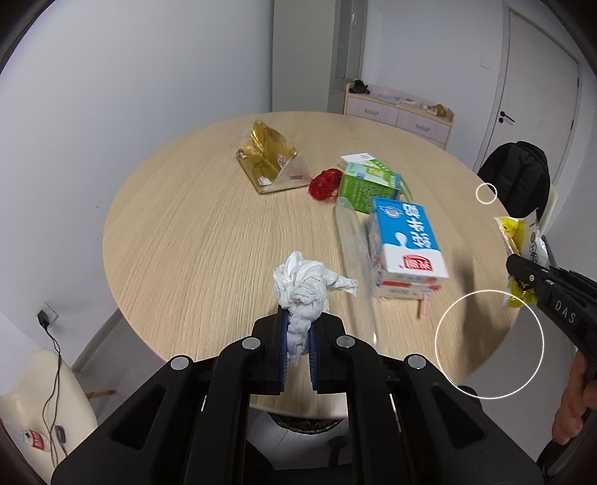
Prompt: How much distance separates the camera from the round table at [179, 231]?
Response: Close to 26.0cm.

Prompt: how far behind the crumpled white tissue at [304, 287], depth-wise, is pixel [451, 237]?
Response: Pixel [451, 237] is 16.3cm farther back.

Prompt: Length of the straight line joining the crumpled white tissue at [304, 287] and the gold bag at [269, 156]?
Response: They're about 29.8cm apart.

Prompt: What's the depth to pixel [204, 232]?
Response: Somewhere near 25.8cm.

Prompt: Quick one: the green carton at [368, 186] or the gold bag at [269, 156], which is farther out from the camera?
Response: My answer is the gold bag.

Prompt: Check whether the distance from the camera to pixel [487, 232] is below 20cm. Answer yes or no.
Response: No.

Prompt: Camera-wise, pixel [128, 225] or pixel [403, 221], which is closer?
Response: The nearer one is pixel [403, 221].

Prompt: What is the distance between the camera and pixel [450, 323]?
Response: Around 17.9cm.

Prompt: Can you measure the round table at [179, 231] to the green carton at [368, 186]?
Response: Best guess: 24.1cm.

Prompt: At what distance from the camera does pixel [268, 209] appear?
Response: Pixel [268, 209] sits about 29.3cm away.

